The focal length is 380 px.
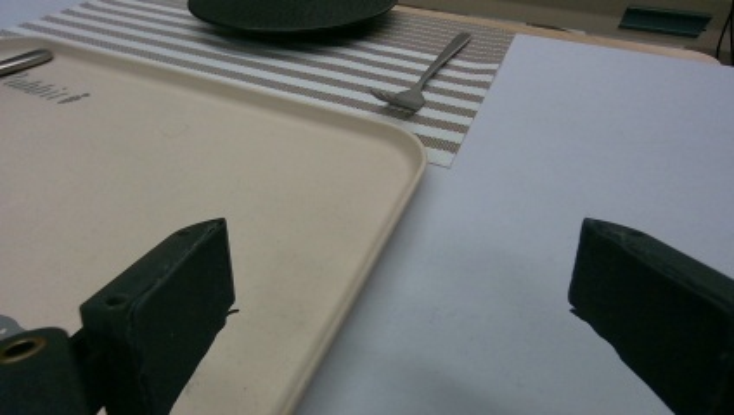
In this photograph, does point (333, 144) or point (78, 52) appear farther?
point (78, 52)

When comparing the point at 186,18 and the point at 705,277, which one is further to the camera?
the point at 186,18

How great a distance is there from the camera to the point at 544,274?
0.538ft

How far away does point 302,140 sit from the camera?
0.750 feet

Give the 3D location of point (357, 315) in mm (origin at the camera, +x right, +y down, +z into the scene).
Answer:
(-3, 42, 148)

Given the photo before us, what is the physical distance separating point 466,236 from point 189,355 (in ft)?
0.443

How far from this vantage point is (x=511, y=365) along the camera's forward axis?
0.134 metres

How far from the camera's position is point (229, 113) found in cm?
25.0

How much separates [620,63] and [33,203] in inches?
16.93

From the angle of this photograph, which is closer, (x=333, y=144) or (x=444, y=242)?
(x=444, y=242)

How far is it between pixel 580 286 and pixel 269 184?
153 mm

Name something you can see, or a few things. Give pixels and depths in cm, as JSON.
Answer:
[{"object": "white table", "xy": [563, 173], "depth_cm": 21.4}]

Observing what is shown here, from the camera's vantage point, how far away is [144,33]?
1.173ft

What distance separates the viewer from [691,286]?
0.216 ft

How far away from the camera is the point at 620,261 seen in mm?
80

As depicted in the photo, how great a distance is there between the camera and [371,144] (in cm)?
22.5

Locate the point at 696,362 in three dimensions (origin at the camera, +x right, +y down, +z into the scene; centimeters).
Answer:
(5.8, 2.7, 6.5)

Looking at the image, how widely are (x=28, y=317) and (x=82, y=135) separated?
0.131 meters
